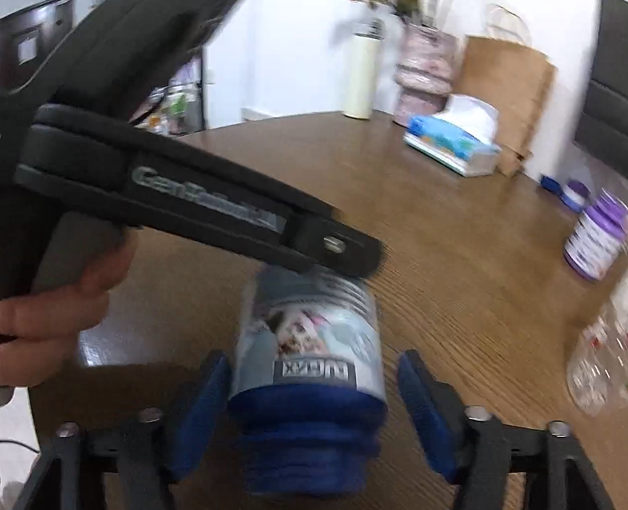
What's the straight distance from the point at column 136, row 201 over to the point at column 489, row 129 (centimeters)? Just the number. 50
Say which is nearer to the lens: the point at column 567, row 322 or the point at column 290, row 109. point at column 567, row 322
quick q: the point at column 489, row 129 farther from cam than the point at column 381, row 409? yes
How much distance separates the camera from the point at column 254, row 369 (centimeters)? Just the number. 9
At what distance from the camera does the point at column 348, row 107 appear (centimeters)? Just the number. 61
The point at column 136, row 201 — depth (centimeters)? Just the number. 6
